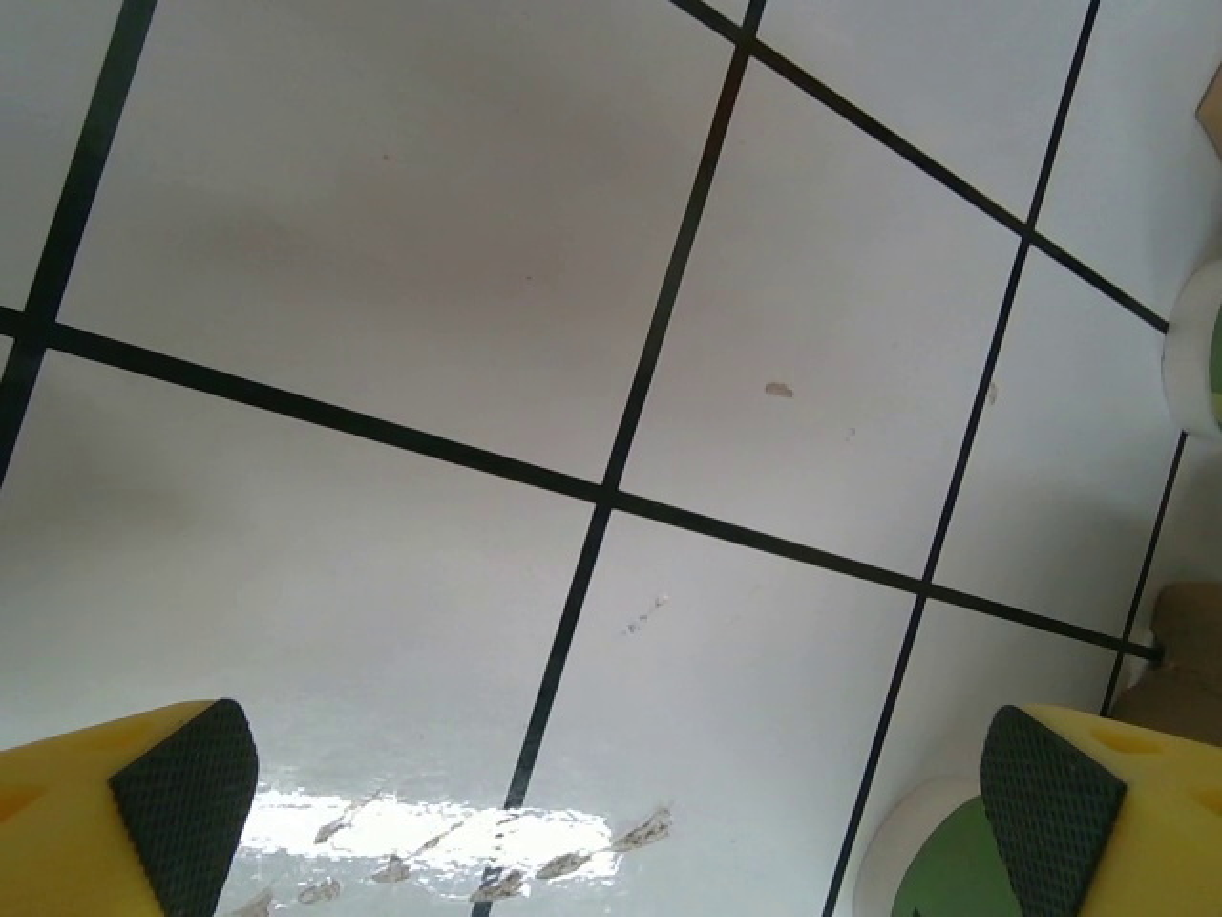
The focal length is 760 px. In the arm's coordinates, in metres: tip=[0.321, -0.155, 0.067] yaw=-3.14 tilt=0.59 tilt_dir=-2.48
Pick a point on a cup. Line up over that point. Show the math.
Cup: at (946, 870)
Where the gripper would land: (471, 610)
Error right in the picture ≈ 0.115 m
Error up in the picture ≈ -0.079 m
Picture right, in the arm's axes = (cos(yaw), sin(yaw)) = (cos(-3.14), sin(-3.14)) = (-1.000, -0.002)
Picture up, in the arm's axes = (-sin(yaw), cos(yaw)) = (0.002, -1.000)
Move = error right × picture right + error up × picture up = 0.115 × (-1.000, -0.002) + (-0.079) × (0.002, -1.000) = (-0.115, 0.079) m
Target = tip + move = (0.321, -0.155) + (-0.115, 0.079) = (0.206, -0.076) m
Length of the move = √((-0.115)² + 0.079²) = 0.140 m
Lined up before the move (within 0.02 m)? 0.140 ≥ 0.02, so no
